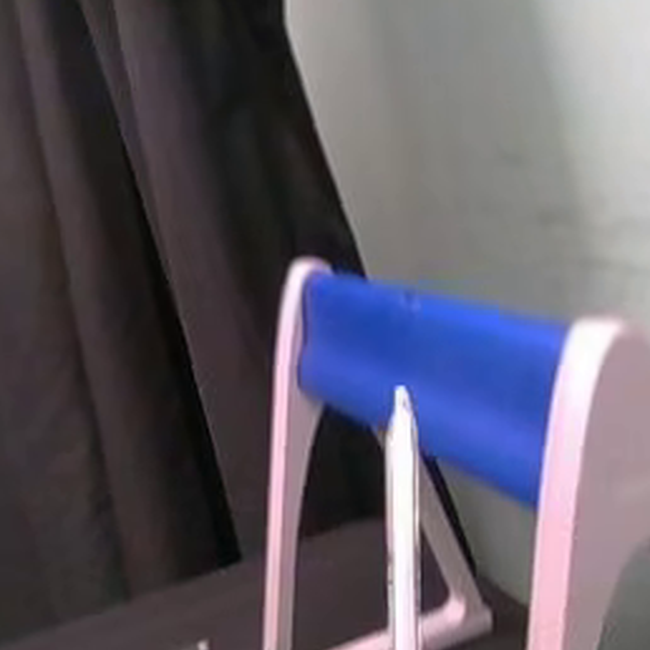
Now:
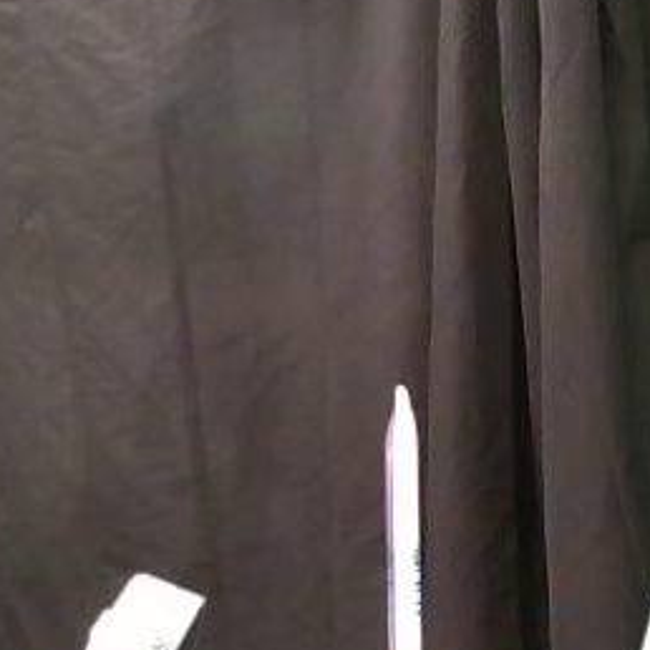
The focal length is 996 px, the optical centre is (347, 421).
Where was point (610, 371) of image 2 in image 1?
[227, 236]
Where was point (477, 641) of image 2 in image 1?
[164, 501]
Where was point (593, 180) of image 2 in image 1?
[175, 59]
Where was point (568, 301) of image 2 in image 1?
[175, 177]
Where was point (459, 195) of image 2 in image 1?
[54, 84]
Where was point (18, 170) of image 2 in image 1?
out of view
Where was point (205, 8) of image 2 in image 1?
out of view
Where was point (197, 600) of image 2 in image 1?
out of view
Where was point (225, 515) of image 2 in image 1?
out of view
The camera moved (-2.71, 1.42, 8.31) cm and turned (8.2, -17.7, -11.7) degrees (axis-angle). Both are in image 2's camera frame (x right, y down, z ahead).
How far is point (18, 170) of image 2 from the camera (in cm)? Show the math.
Match in image 1: out of view, so can't triangulate
Depth by eye ≈ 132.0 cm
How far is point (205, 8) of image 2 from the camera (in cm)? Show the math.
Match in image 1: out of view, so can't triangulate
Depth by eye ≈ 121.6 cm
